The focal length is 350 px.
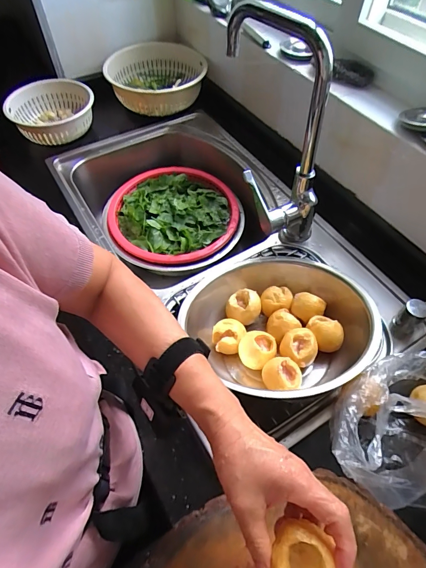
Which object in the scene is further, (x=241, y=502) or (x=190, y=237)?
(x=190, y=237)

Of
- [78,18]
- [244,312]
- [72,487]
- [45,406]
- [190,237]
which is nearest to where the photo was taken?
[45,406]

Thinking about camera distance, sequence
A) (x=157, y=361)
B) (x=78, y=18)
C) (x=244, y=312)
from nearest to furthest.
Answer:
1. (x=157, y=361)
2. (x=244, y=312)
3. (x=78, y=18)

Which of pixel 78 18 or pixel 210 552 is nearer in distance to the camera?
pixel 210 552

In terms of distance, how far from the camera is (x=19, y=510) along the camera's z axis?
207 millimetres

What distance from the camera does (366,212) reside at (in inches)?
28.86

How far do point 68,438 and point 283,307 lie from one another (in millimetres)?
480

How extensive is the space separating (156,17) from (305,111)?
0.538m

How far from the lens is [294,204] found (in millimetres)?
674

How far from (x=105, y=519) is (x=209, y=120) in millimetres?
950

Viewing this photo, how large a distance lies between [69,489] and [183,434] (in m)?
0.260

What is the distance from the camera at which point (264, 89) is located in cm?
89.7

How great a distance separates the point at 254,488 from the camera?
0.929ft

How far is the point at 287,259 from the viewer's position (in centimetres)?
69.7

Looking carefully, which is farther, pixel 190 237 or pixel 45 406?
pixel 190 237

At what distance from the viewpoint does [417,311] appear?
570 mm

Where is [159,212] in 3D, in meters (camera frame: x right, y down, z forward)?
(-0.134, -0.177, 0.876)

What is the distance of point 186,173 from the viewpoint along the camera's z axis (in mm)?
981

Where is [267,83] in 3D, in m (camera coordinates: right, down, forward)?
(0.134, -0.489, 0.864)

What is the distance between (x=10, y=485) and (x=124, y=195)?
80.0 centimetres

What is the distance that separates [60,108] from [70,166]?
0.780ft

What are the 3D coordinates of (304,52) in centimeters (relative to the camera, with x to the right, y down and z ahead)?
(18.3, -46.5, 70.9)

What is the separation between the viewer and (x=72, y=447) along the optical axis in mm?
234
